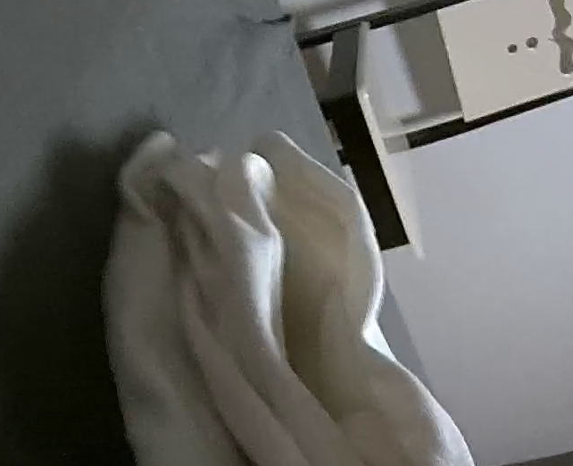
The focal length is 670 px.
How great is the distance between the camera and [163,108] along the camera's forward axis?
22.0cm

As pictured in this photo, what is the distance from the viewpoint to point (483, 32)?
1446mm

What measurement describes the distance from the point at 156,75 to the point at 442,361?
221.3 centimetres

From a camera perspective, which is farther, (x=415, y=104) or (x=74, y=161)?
(x=415, y=104)

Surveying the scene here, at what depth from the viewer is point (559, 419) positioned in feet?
8.179

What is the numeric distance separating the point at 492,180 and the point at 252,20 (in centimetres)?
157.7

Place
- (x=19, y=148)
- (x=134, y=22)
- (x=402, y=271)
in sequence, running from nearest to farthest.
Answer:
(x=19, y=148)
(x=134, y=22)
(x=402, y=271)

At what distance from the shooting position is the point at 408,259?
1.987 m

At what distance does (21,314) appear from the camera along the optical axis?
5.25 inches

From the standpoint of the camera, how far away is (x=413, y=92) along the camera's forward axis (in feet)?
5.241

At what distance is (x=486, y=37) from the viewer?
4.756 ft

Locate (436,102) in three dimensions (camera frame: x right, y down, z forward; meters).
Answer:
(0.361, -0.327, 1.604)

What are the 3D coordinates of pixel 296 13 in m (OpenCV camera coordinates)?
(0.009, -0.521, 1.540)

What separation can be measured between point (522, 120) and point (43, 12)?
5.481ft

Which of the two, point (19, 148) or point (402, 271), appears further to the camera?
point (402, 271)

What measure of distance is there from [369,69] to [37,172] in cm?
123.4

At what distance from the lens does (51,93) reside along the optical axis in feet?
0.525

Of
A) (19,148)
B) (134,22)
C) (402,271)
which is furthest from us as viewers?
(402,271)

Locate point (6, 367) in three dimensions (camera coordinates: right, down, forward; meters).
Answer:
(-0.057, 0.025, 0.125)

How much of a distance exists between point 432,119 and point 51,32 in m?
1.551

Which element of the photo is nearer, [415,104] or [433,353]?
[415,104]

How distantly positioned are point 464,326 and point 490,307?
0.377 ft

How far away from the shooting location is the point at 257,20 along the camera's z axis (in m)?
0.344
